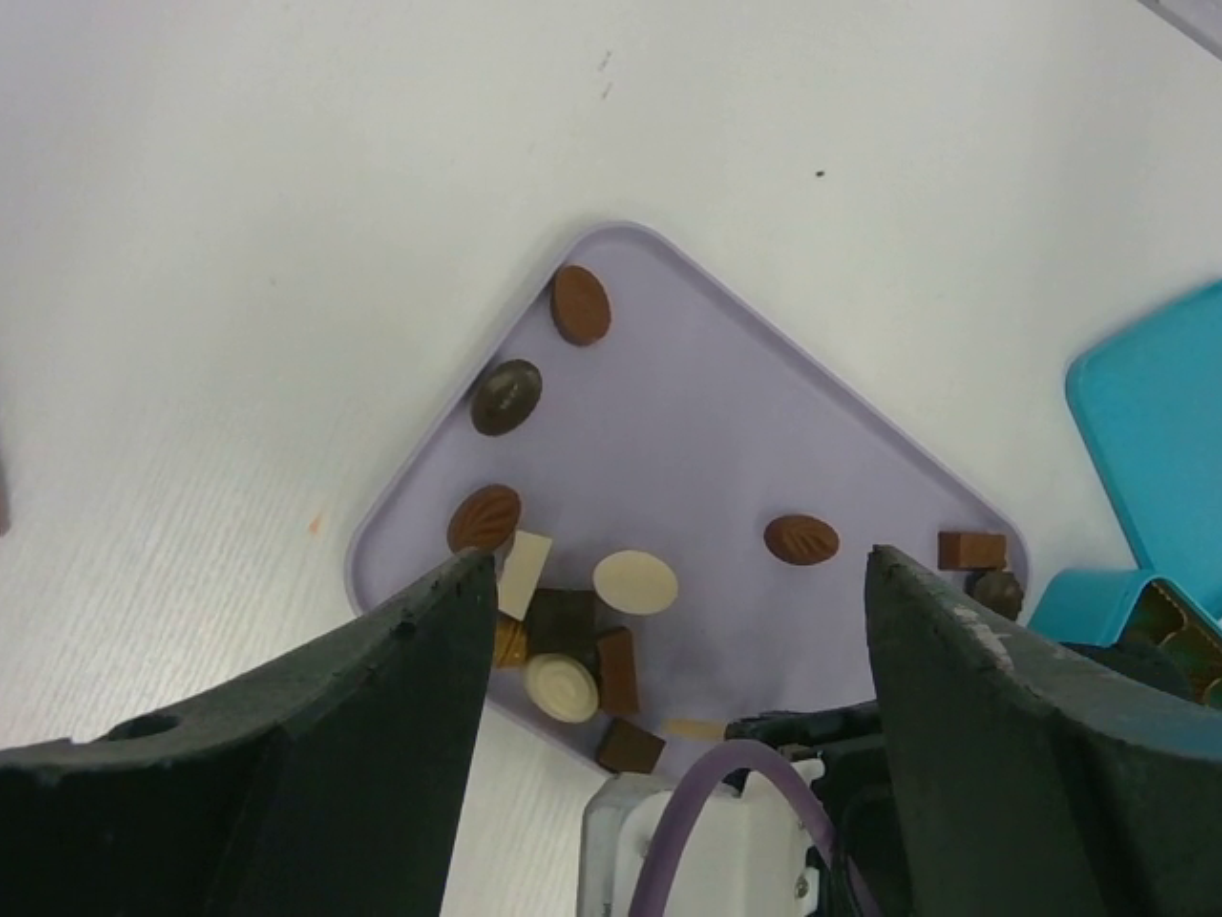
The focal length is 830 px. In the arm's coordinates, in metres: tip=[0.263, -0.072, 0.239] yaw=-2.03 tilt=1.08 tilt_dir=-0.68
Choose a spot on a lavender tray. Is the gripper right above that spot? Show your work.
Lavender tray: pixel (709, 421)
Where the gripper would land: (486, 578)
Error right in the image: about 0.104 m
Error up in the image: about 0.076 m
Image right, in the arm's axes = (cos(yaw), sin(yaw)) = (cos(-2.03), sin(-2.03)) = (-0.443, -0.896)
Image up, in the arm's axes = (-sin(yaw), cos(yaw)) = (0.896, -0.443)
Move = error right * image right + error up * image up = 0.104 * (-0.443, -0.896) + 0.076 * (0.896, -0.443) = (0.022, -0.127) m
New position = tip + move = (0.263, -0.072) + (0.022, -0.127) = (0.285, -0.199) m
Length of the move = sqrt(0.022^2 + (-0.127)^2) = 0.129 m
Lined up (within 0.02 m)? 0.129 >= 0.02, so no
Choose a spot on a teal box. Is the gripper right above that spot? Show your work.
Teal box: pixel (1089, 602)
Where the gripper would land: (486, 578)
Error right in the image: about 0.312 m
Error up in the image: about -0.014 m
Image right, in the arm's axes = (cos(yaw), sin(yaw)) = (cos(-2.03), sin(-2.03)) = (-0.443, -0.896)
Image up, in the arm's axes = (-sin(yaw), cos(yaw)) = (0.896, -0.443)
Move = error right * image right + error up * image up = 0.312 * (-0.443, -0.896) + (-0.014) * (0.896, -0.443) = (-0.151, -0.273) m
New position = tip + move = (0.263, -0.072) + (-0.151, -0.273) = (0.112, -0.345) m
Length of the move = sqrt((-0.151)^2 + (-0.273)^2) = 0.312 m
Lined up (within 0.02 m)? 0.312 >= 0.02, so no
